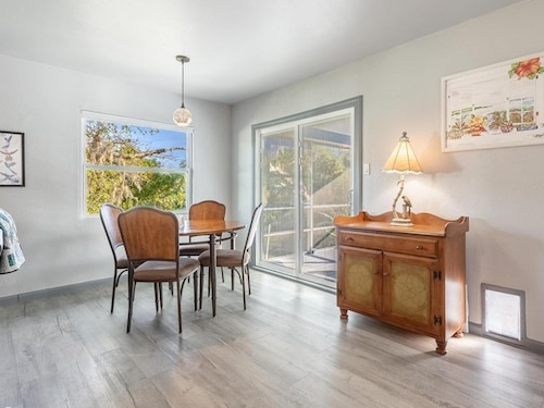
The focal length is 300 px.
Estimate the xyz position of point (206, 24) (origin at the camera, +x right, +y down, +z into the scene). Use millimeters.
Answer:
(-525, -1456, 2400)

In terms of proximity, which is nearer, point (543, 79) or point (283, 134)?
point (543, 79)

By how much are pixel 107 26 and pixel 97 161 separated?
5.68ft

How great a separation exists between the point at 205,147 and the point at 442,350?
380 cm

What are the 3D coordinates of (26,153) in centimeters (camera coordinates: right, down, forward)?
(-251, -52, 320)

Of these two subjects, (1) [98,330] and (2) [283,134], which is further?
(2) [283,134]

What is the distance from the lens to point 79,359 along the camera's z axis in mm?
2081

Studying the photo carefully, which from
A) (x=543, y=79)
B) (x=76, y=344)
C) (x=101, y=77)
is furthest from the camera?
(x=101, y=77)

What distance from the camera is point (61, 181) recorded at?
11.2ft

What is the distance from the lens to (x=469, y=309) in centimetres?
233

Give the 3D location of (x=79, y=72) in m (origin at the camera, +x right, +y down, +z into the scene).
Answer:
(-2.17, -1.50, 3.47)

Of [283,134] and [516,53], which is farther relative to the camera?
[283,134]

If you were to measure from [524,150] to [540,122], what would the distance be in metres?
0.20

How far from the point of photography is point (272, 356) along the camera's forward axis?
2.07 metres

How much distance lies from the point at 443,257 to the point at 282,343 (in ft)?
4.26

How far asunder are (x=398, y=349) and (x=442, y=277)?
1.94 feet

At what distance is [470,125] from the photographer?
7.47 feet

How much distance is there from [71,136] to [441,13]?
3.83 metres

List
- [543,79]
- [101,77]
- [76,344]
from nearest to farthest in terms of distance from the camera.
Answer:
[543,79], [76,344], [101,77]

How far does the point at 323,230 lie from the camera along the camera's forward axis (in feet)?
11.8

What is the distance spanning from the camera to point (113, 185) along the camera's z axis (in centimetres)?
382

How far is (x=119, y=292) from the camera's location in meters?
3.44

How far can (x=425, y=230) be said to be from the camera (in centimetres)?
224
